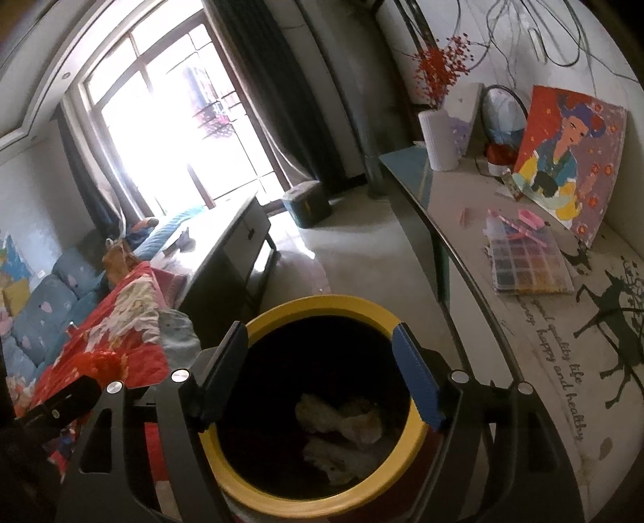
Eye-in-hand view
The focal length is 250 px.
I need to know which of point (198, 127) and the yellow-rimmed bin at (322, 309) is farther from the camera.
point (198, 127)

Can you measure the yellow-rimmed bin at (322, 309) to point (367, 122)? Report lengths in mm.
1436

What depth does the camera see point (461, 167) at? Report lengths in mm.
645

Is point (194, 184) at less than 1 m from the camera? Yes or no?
No.

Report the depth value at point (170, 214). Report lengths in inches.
86.2

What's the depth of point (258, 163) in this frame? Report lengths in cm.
210.4

